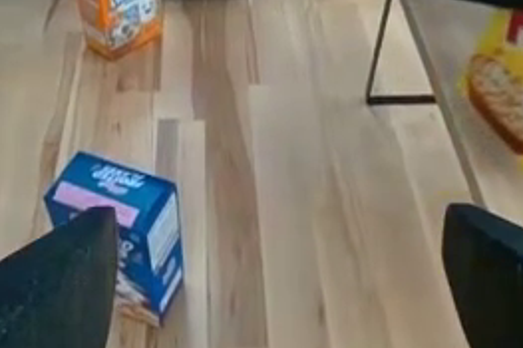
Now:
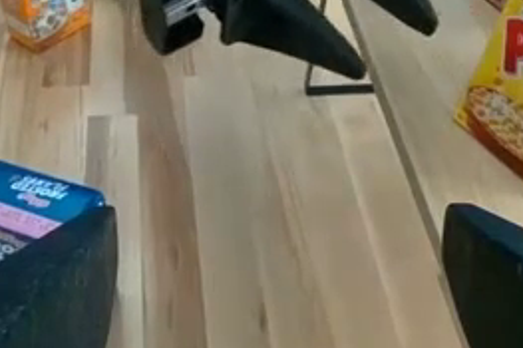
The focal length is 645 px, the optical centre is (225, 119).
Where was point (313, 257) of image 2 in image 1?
[371, 258]
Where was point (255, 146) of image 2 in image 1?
[317, 151]
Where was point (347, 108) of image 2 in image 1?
[407, 117]
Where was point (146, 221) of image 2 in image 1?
[211, 218]
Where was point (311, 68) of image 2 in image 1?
[373, 78]
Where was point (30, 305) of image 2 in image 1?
on the gripper
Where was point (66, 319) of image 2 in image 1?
on the gripper
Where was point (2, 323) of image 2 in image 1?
on the gripper
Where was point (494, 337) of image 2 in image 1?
on the gripper
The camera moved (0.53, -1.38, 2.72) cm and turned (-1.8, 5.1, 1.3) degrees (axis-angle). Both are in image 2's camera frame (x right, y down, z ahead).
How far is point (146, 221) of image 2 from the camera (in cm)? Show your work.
Match in image 1: (211, 218)
Lens distortion: small
Without the rotation = (211, 218) rotated by (1.8, -5.1, -1.3) degrees = (156, 199)
Parallax in y = 199 - 221 = -22 px
Pixels from centre = 199 - 119 = 80 px
Depth = (focal length * move down - pixels from centre * move ahead) / parallax = (645 * (-1.38) - 80 * 2.72) / (-22) = (-890.1 - 217.6) / (-22) = -1107.7 / (-22) = 50.4 cm
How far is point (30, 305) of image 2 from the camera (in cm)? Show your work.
Match in image 1: it moves with the camera, so can't triangulate
Depth ≈ 7.1 cm
